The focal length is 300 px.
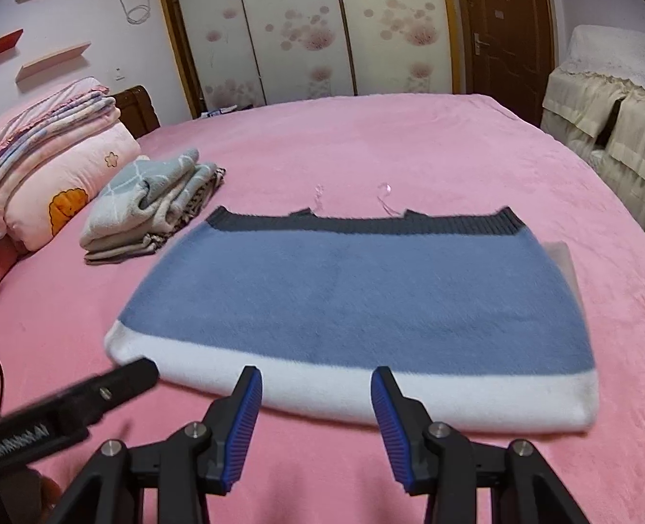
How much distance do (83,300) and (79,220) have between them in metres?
0.533

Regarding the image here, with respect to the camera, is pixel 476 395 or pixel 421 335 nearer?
pixel 476 395

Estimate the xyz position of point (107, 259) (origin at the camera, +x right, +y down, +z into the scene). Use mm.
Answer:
(-400, -17, 445)

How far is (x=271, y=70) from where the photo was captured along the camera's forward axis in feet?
6.182

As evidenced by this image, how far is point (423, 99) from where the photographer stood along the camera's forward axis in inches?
42.16

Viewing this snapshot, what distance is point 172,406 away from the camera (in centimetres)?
20.1

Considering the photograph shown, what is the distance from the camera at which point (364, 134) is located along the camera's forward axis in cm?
69.0

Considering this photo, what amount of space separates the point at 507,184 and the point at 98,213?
709 millimetres

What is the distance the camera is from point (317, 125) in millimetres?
853

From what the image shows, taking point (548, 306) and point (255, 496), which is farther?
point (548, 306)

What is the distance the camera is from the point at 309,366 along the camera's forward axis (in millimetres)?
200

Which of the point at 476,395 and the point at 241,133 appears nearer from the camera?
the point at 476,395

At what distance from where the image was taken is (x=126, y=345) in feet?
0.820

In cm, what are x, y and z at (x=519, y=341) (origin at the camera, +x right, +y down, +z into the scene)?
(15.3, 5.6, 18.5)

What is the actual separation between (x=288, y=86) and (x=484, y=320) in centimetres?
226.3

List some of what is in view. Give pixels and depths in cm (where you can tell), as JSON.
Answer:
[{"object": "folded knit garment", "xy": [363, 301], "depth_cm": 24.6}, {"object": "lace-covered cabinet", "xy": [628, 122]}]

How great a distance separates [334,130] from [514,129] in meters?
0.524

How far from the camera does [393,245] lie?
30.2cm
